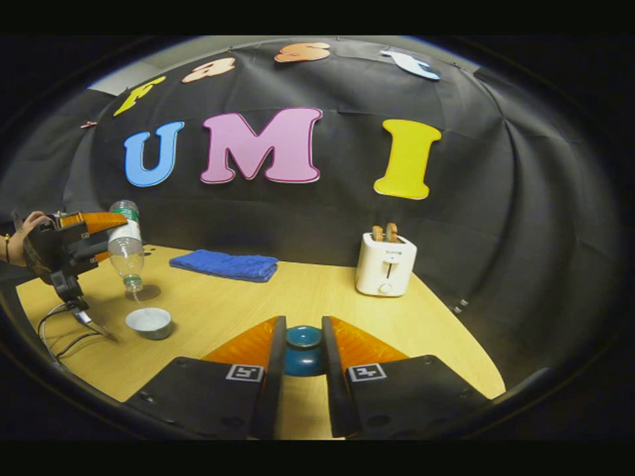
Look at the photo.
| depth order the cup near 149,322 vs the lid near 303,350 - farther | the cup |
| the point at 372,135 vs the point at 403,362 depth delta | 41 cm |
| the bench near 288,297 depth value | 43 cm |
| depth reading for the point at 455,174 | 48 cm |
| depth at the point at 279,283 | 50 cm |
